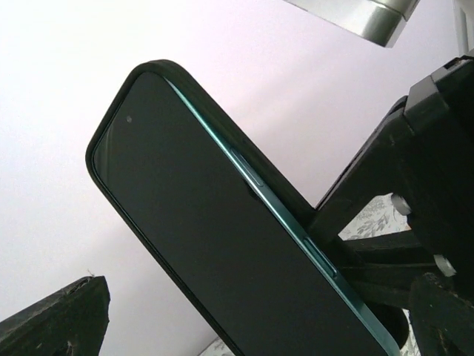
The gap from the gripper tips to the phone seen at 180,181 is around 0.057 metres.
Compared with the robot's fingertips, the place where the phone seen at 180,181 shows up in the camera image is higher.
